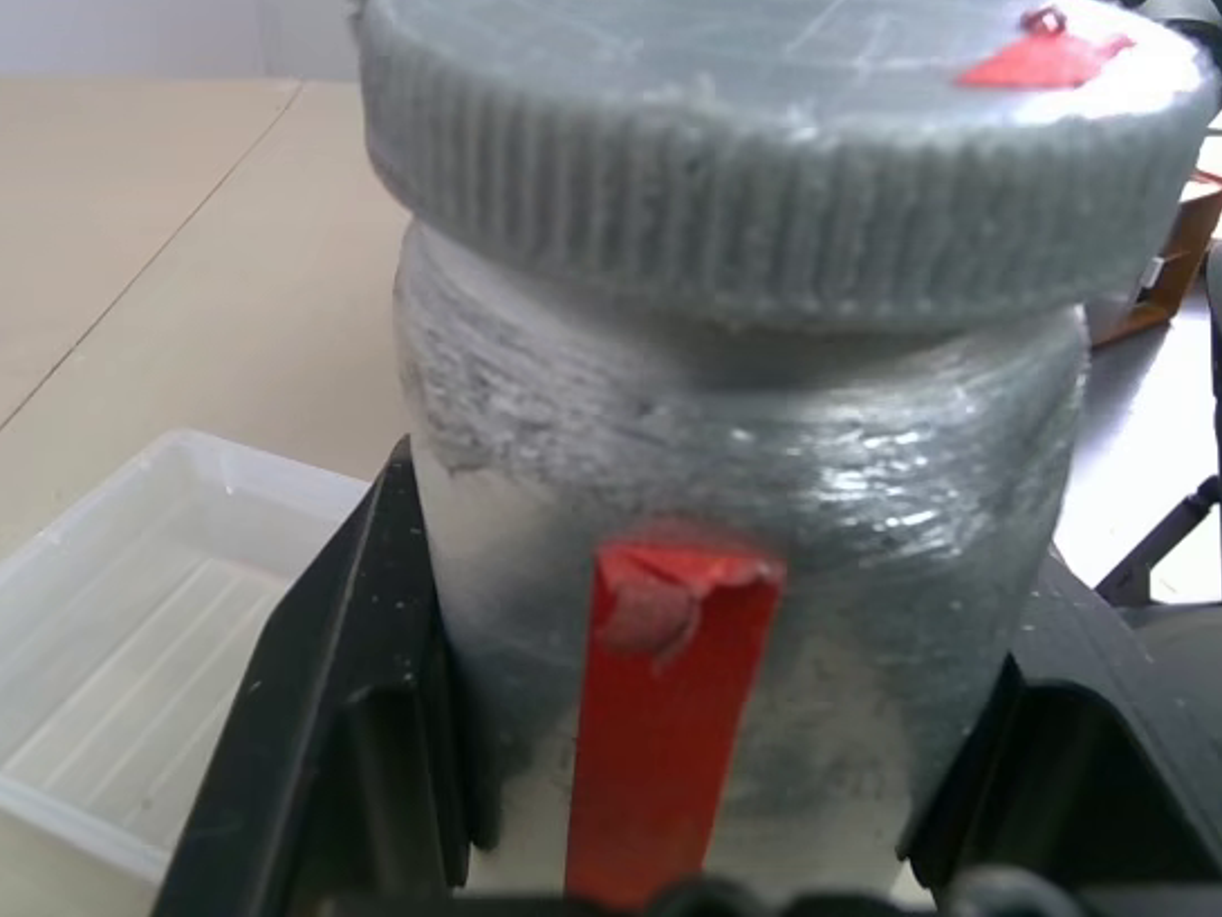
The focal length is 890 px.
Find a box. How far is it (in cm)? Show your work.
Location: (124, 669)
Endpoints: (7, 813), (206, 436)
Apparent size = sqrt((206 - 7)^2 + (813 - 436)^2) = 426 px
Physical size ≈ 11.9 cm
Depth = focal length * physical size / apparent size = 890 * 11.9 / 426 = 24.9 cm
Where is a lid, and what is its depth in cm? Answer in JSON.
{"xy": [785, 124], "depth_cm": 4.7}
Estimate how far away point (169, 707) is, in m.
0.238
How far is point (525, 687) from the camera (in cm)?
5.9
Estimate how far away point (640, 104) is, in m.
0.049
